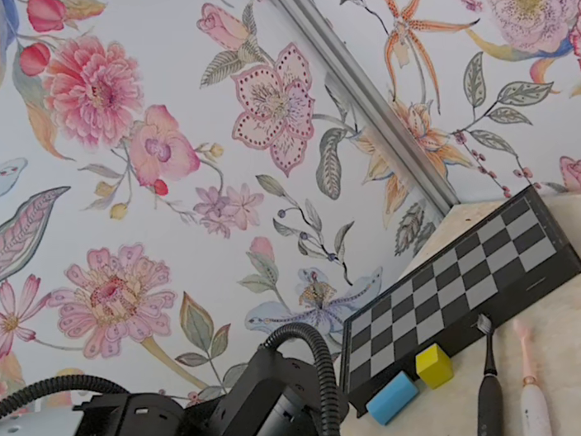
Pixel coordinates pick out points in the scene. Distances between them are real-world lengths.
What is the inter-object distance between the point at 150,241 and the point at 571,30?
0.579 m

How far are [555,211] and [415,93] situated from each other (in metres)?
0.266

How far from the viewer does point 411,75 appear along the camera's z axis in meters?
0.791

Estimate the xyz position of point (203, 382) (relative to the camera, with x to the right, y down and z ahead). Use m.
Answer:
(-0.123, 0.229, 0.819)

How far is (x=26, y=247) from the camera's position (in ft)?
2.480

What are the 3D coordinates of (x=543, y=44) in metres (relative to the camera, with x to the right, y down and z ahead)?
(0.273, -0.171, 0.582)

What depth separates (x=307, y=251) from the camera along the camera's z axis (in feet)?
2.876

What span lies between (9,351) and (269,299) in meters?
0.343

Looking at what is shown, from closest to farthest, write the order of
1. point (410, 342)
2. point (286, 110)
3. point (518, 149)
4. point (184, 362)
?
1. point (410, 342)
2. point (518, 149)
3. point (184, 362)
4. point (286, 110)

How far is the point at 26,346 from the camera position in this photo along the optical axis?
0.749m

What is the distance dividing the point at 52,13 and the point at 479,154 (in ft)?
1.935

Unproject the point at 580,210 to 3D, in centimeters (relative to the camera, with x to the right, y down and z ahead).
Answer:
(34.9, -0.8, 62.6)

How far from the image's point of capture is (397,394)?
590 millimetres

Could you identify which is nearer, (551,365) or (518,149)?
(551,365)

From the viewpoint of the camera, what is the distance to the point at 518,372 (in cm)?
51.2

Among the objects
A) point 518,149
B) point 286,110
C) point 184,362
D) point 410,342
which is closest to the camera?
point 410,342

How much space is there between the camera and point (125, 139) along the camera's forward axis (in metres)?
0.802

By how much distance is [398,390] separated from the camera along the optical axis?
0.591m

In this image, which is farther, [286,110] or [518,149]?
[286,110]

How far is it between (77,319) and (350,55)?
1.729ft

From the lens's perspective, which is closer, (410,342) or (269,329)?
(410,342)

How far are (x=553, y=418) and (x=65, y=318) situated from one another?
0.613 meters

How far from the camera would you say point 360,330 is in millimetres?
739
